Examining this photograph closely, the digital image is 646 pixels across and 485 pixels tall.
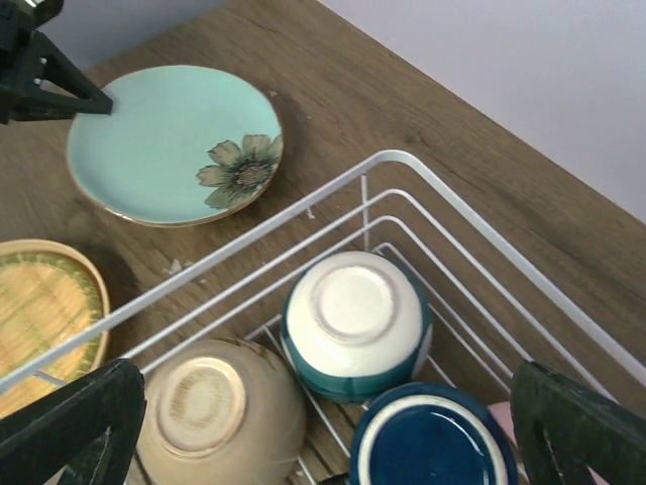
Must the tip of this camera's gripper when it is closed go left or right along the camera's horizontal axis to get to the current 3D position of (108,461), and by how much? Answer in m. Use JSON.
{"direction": "left", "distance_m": 0.046}

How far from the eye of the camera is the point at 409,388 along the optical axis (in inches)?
8.34

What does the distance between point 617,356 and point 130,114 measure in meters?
0.447

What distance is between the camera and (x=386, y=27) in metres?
0.499

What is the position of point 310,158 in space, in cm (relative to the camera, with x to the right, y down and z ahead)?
(-1.2, -9.2, 43.2)

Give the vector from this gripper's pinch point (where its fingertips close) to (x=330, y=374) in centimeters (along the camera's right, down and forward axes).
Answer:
(0.5, 5.2, 16.2)

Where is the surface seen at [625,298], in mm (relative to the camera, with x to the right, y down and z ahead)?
(264, 49, 338)

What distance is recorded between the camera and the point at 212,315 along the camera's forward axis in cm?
35.0

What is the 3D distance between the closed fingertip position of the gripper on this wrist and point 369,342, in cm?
16.3

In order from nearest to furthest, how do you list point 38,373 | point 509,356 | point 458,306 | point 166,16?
point 38,373 → point 509,356 → point 458,306 → point 166,16

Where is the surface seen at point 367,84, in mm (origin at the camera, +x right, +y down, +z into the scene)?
(58, -195, 486)

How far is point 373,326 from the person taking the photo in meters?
0.257

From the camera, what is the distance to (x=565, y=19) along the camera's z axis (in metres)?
0.326

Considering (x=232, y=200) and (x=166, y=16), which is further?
(x=166, y=16)

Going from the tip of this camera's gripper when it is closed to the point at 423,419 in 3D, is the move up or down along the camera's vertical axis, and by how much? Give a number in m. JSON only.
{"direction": "down", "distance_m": 0.058}

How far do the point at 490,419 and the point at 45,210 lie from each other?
1.492 ft

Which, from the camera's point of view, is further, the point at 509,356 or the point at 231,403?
the point at 509,356

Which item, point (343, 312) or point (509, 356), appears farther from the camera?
point (509, 356)

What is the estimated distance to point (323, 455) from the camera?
0.958ft

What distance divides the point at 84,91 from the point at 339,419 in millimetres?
378

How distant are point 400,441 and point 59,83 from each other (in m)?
0.428

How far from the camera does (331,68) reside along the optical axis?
19.84 inches

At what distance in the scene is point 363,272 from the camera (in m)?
0.277

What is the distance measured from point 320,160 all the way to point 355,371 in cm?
24.9

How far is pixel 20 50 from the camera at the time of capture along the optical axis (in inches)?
12.93

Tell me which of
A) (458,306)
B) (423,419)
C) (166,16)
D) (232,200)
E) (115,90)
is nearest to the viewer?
(423,419)

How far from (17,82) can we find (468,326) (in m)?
0.426
